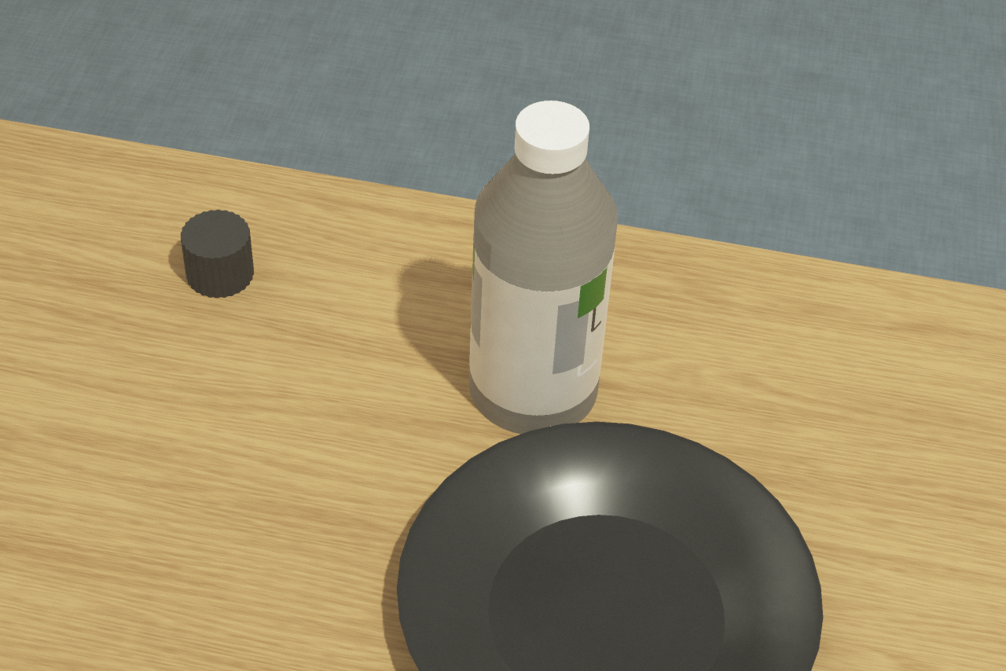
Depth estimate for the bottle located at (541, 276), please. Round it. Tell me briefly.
It's 74 cm away.

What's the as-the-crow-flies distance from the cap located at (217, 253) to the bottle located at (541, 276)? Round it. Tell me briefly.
About 19 cm, straight-line.

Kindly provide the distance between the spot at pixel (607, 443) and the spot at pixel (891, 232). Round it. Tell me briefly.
It's about 139 cm.

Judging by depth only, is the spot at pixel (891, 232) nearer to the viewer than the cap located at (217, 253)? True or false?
false

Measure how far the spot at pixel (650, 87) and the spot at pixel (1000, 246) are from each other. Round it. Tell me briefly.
Around 49 cm.

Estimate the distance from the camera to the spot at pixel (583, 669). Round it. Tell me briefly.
The depth is 73 cm.

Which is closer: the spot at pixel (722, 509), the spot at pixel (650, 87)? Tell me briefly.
The spot at pixel (722, 509), by the look of it.

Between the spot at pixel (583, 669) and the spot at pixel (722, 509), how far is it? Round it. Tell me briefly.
Just about 10 cm.

